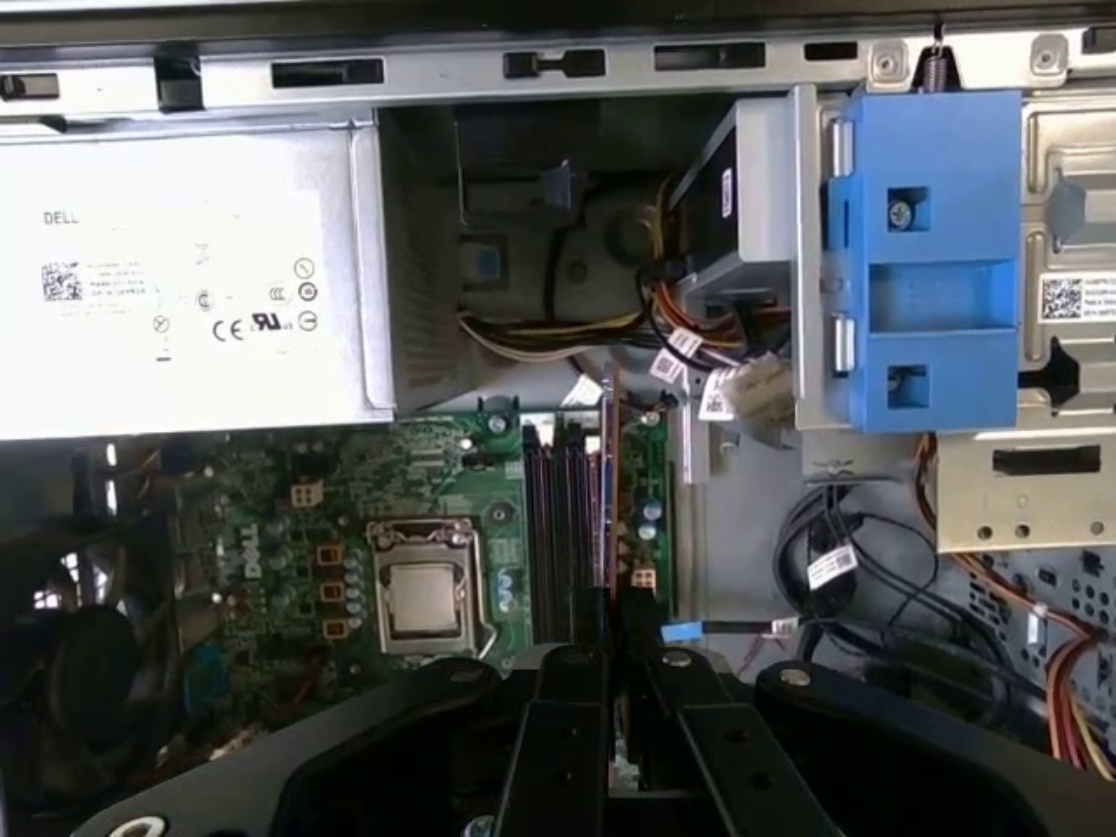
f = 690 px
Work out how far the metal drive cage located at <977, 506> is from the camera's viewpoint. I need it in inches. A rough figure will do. 7 in
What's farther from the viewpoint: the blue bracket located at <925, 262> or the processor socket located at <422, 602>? the processor socket
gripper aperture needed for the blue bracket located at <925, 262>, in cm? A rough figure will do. 5 cm
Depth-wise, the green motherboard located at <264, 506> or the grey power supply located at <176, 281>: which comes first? the grey power supply
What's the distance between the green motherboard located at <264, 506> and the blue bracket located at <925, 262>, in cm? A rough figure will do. 29 cm
